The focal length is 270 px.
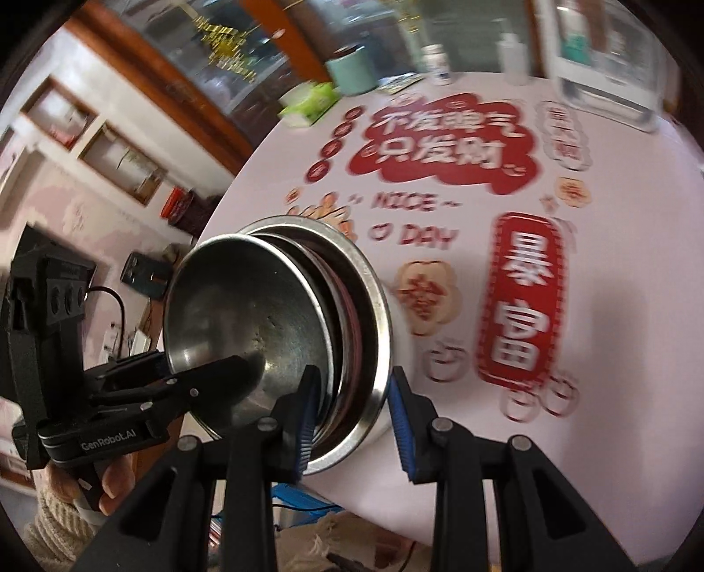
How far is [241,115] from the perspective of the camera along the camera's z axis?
942 millimetres

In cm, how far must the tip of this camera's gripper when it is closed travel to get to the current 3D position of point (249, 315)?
7.4

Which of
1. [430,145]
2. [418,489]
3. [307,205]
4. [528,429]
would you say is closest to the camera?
[528,429]

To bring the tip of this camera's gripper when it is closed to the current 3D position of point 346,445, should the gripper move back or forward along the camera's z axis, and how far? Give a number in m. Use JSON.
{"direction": "back", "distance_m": 0.018}

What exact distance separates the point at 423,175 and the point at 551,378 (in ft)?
1.052

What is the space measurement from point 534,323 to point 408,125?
0.411 m

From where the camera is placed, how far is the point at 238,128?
3.243 feet

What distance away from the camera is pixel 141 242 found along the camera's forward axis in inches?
49.74

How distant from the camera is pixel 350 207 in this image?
1.295ft

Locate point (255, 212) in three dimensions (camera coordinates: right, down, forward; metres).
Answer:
(-0.199, -0.185, 0.504)

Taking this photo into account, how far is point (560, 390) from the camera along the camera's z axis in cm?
19.9

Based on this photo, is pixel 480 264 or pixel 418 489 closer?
pixel 418 489

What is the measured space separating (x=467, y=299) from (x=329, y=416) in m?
0.220

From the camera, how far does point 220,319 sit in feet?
0.506

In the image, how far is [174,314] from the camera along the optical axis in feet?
0.480

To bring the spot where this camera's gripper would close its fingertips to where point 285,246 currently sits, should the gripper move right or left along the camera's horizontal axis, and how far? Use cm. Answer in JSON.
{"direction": "left", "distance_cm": 3.4}

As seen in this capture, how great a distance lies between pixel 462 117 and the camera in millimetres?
374

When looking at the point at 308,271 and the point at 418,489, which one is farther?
the point at 418,489

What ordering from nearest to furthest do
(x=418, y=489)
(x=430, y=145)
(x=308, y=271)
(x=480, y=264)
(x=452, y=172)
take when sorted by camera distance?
(x=308, y=271) < (x=418, y=489) < (x=480, y=264) < (x=452, y=172) < (x=430, y=145)

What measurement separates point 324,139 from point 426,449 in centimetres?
60.2

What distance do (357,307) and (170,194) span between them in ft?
5.722

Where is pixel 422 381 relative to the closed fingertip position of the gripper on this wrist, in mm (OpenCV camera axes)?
(71, 45, 136)

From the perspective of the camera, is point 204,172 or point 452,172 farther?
point 204,172

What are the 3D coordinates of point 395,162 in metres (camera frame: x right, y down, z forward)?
(0.069, -0.229, 0.393)

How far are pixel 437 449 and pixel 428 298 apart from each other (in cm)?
23.8

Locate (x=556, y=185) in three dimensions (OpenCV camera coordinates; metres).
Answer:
(0.279, -0.162, 0.265)

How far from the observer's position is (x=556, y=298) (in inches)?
9.03
